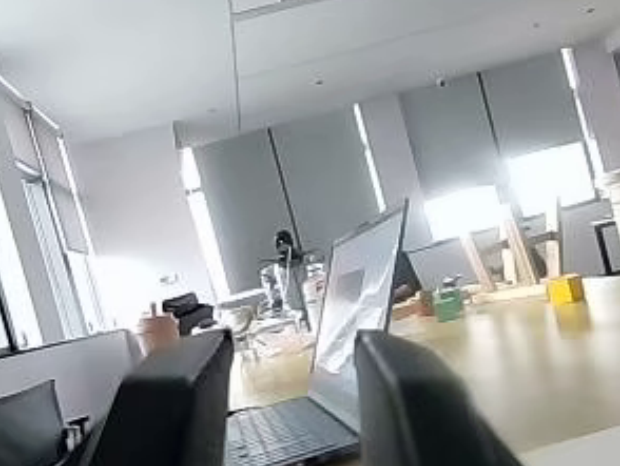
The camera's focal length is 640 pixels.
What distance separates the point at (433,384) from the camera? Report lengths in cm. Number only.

7.4

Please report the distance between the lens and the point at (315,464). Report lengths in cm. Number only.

54.0

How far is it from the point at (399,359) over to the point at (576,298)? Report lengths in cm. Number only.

116.2

